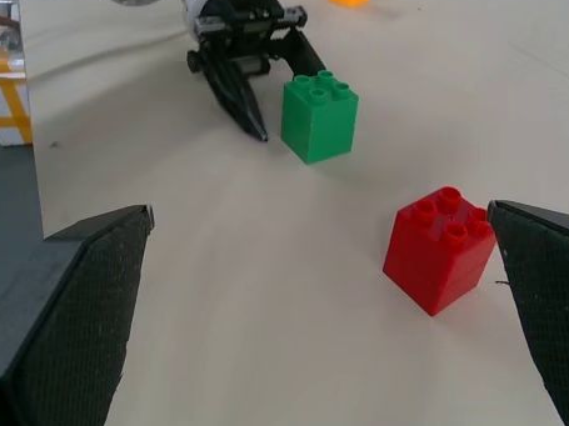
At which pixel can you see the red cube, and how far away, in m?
(440, 247), 0.193 m

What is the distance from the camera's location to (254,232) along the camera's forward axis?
0.813ft

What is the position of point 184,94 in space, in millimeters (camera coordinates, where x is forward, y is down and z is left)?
(341, -83, 69)

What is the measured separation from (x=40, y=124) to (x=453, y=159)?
0.255m

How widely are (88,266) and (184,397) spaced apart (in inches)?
4.97

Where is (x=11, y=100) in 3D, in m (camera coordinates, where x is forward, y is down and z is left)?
(1.332, -0.305, 0.735)

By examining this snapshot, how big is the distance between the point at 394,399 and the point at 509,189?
152mm

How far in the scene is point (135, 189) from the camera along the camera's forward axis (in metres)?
0.269

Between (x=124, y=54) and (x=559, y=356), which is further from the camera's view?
(x=124, y=54)

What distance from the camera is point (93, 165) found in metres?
0.283

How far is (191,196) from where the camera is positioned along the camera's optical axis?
0.873 feet

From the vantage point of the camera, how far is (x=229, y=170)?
0.284 meters

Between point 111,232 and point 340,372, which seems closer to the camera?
point 111,232

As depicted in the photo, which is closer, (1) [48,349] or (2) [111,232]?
(1) [48,349]

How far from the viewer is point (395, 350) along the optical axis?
200 mm

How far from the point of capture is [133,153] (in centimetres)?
29.2

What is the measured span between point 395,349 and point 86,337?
0.500ft

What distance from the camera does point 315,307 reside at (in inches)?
8.48
